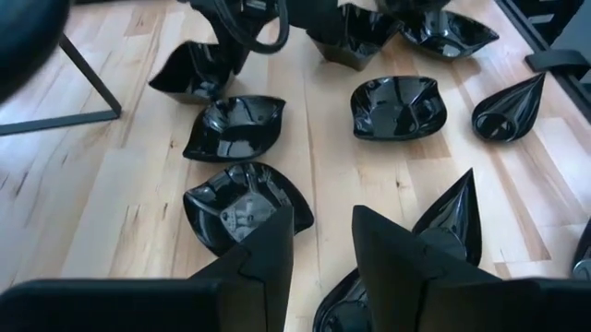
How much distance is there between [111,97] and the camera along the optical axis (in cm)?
33.4

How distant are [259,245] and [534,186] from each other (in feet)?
0.942

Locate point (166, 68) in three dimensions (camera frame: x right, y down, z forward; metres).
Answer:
(-0.143, -0.110, 0.325)

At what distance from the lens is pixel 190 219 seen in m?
0.242

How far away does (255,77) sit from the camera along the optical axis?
367 mm

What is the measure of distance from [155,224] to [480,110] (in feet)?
1.089

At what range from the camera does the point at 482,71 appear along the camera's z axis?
1.122 feet

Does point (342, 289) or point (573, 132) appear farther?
point (573, 132)

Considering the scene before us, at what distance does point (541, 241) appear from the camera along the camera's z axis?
0.234m

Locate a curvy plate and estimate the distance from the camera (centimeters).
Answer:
(246, 206), 24.9 centimeters

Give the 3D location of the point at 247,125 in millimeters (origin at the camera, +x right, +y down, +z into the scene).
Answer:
(-50, -43, 298)

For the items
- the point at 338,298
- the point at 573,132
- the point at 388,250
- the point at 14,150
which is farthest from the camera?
the point at 14,150

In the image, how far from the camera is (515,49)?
1.175 feet

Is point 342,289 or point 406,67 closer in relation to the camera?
point 342,289

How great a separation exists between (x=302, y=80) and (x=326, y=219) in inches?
7.10

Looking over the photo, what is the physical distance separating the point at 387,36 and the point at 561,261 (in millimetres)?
283

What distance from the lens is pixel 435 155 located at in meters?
0.286

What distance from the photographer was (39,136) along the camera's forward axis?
13.47 inches
